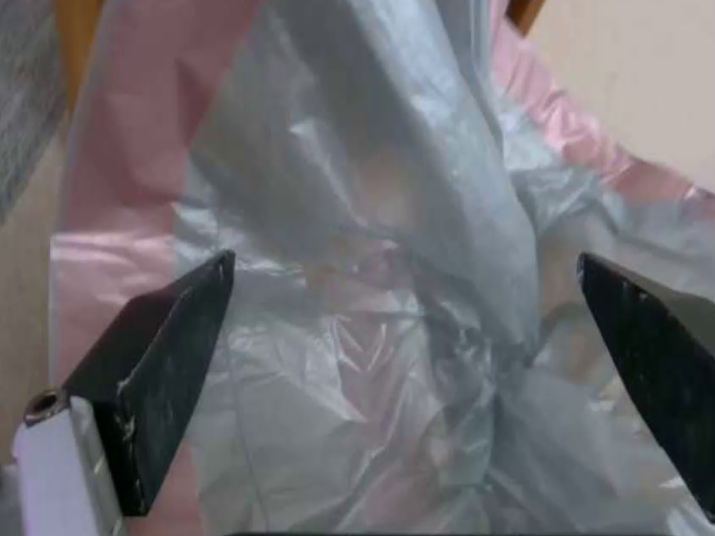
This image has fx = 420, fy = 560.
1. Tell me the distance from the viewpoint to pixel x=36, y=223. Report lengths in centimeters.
Roughly 39.6 cm
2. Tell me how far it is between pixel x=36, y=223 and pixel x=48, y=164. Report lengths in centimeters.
Roughly 5.8 cm
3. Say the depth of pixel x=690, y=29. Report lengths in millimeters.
Roughly 717 mm
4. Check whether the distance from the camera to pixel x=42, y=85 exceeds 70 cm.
No
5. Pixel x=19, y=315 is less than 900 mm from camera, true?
Yes
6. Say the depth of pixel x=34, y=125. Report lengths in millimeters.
Roughly 441 mm
